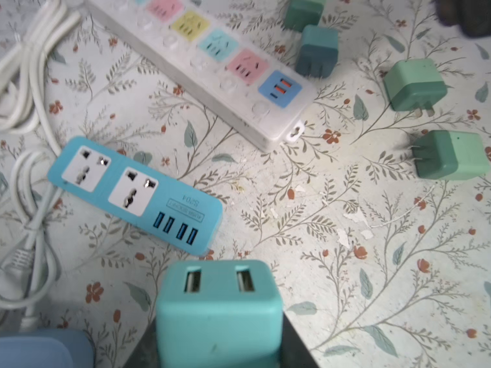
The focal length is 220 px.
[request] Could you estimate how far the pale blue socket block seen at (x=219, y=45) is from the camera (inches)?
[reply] ~9.4 in
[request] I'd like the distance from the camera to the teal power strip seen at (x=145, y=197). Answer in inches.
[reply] ~7.5 in
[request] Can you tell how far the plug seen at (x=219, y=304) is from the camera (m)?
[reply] ~0.066 m
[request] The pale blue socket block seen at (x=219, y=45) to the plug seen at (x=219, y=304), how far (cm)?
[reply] ~25.2 cm
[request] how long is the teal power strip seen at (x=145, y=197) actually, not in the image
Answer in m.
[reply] ~0.159 m
